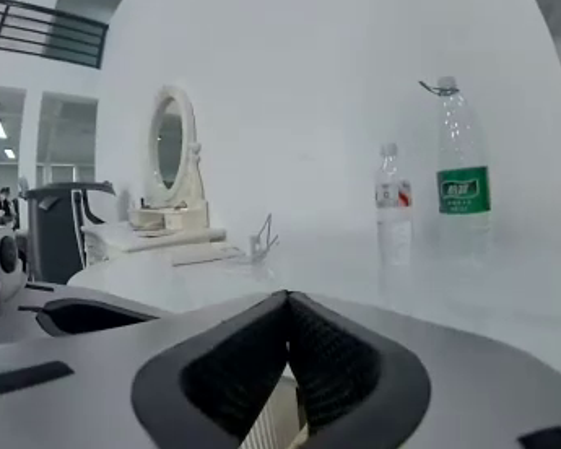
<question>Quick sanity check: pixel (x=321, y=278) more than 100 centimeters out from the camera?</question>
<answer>no</answer>
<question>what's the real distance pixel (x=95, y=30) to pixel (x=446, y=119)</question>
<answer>approximately 402.3 centimeters</answer>
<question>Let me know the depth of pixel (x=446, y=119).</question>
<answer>approximately 33.5 centimeters</answer>
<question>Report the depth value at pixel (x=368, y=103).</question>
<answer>approximately 60.5 centimeters</answer>
